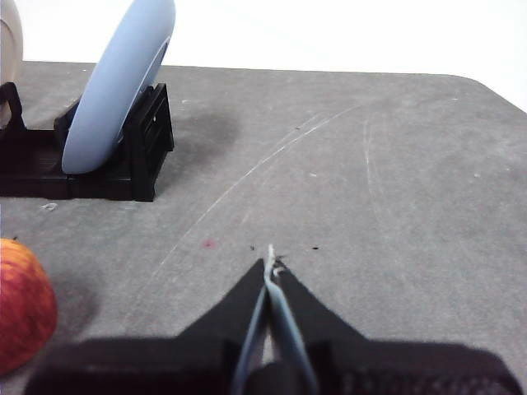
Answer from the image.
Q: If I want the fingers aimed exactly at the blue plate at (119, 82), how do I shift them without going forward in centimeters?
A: left: 10.8 centimetres, then up: 5.2 centimetres
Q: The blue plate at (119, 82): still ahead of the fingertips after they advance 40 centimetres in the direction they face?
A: no
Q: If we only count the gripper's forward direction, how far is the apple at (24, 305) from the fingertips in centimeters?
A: 4.9 centimetres
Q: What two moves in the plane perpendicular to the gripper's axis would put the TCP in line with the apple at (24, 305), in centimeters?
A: left: 13.1 centimetres, then down: 5.4 centimetres
